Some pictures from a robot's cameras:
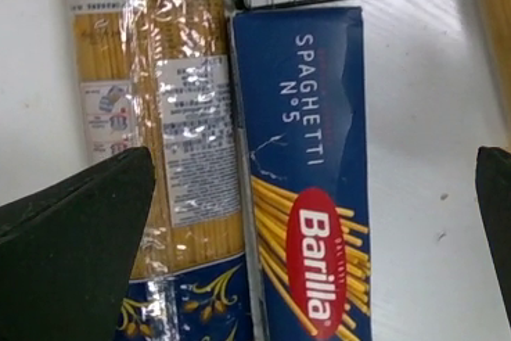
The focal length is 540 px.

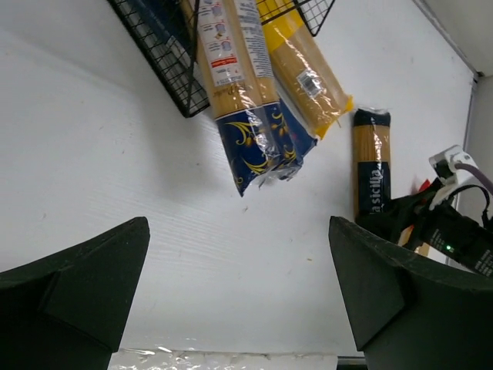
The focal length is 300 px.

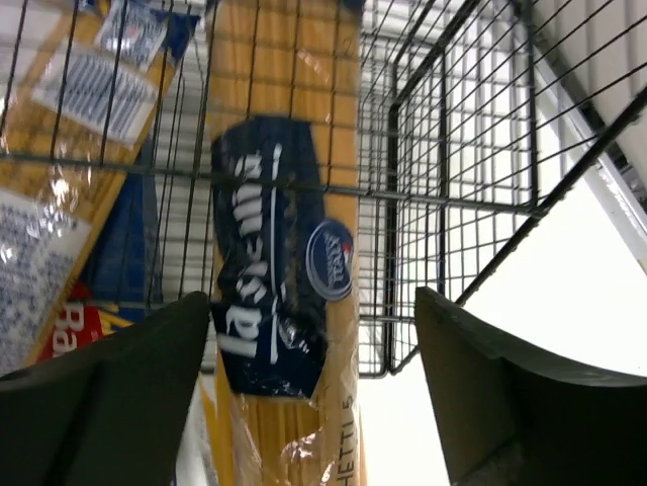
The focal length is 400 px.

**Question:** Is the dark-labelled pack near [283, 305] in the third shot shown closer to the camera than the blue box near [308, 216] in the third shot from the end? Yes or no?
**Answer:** yes

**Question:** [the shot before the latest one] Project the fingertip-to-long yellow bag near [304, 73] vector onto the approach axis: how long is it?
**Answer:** 299 mm

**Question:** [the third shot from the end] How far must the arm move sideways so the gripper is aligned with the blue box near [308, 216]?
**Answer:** 7 mm to the left

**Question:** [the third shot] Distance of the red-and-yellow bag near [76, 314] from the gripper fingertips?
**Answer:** 132 mm

